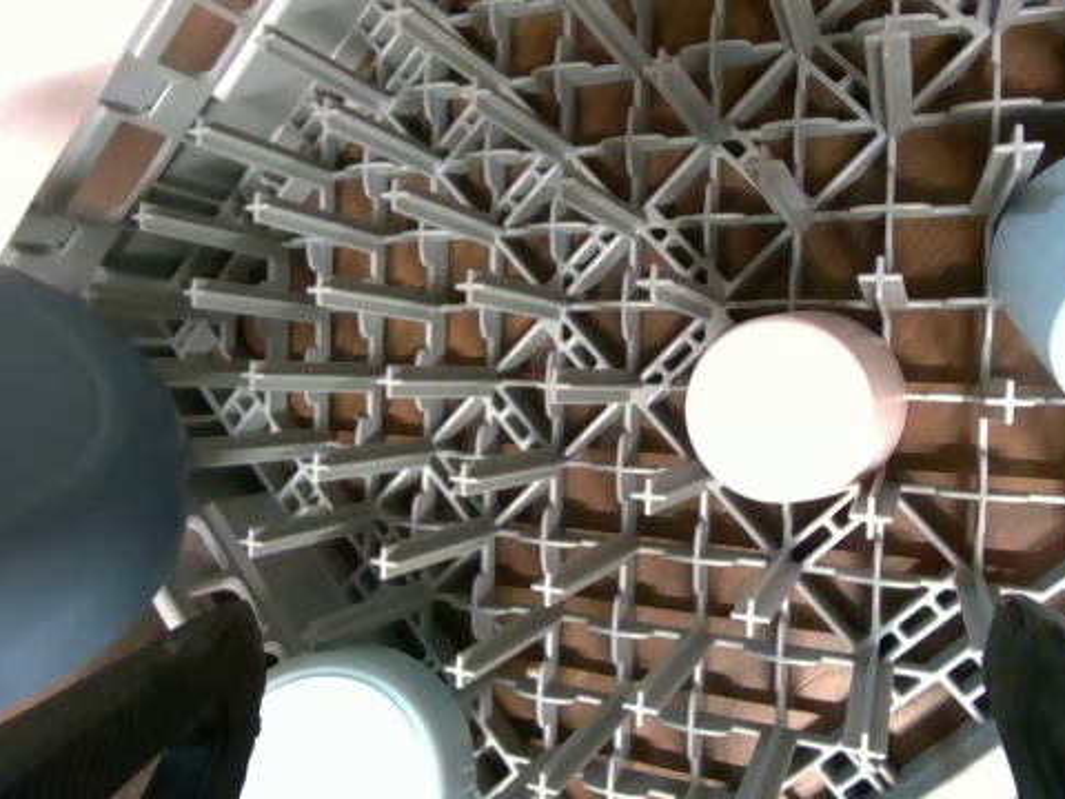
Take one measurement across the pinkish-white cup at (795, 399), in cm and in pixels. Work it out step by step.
Real size ~ 5.8 cm
Edges: (795, 314), (795, 500)
Size in the image = 500 - 314 = 186 px
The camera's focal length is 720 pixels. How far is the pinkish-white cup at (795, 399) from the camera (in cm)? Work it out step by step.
Depth = focal length * real size / size in the image = 720 * 5.8 / 186 = 22.5 cm
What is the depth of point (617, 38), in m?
0.299
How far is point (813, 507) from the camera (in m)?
0.309
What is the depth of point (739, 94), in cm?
32.0
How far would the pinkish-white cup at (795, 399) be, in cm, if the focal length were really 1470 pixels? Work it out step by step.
Depth = focal length * real size / size in the image = 1470 * 5.8 / 186 = 45.8 cm
